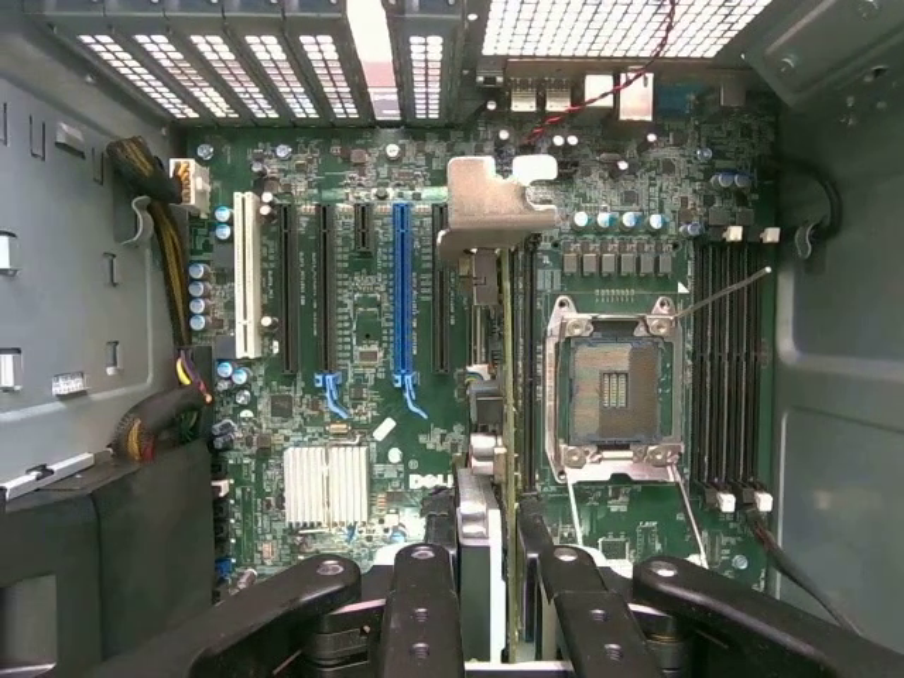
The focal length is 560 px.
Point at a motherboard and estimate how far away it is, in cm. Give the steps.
Pixel: (362, 346)
Edges: (194, 336), (770, 336)
Span in pixels = 770 - 194 = 576 px
Real span ≈ 31.7 cm
Depth = focal length × real span / span in pixels = 560 × 31.7 / 576 = 30.8 cm
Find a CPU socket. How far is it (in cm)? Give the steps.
Pixel: (613, 375)
Edges: (613, 315), (613, 473)
Span in pixels = 473 - 315 = 158 px
Real span ≈ 8.5 cm
Depth = focal length × real span / span in pixels = 560 × 8.5 / 158 = 30.1 cm
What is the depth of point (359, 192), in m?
0.299
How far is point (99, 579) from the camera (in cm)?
18.9
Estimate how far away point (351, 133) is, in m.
0.298
